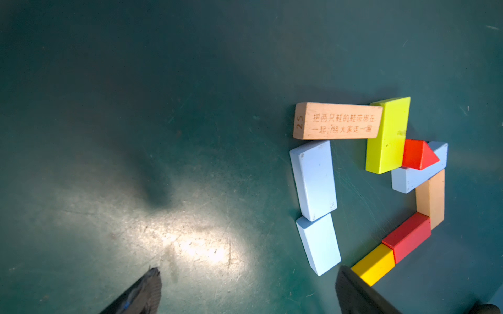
Input: Tell me how far into the scene the yellow bar @ (374, 263) sits, measured from the camera.
[A] 198 mm
[B] 95 mm
[C] 46 mm
Output: A
Input: gripper aperture needed for the red bar @ (408, 236)?
[A] 10 mm
[B] 6 mm
[C] 31 mm
[D] 17 mm
Output: C
Input: Seen from the camera, which is farther off, the light blue bar @ (318, 243) or the red bar @ (408, 236)?
[A] the red bar
[B] the light blue bar
Output: A
Input: From this vantage point, how far off is the red triangle?
[A] 87 mm
[B] 155 mm
[C] 277 mm
Output: B
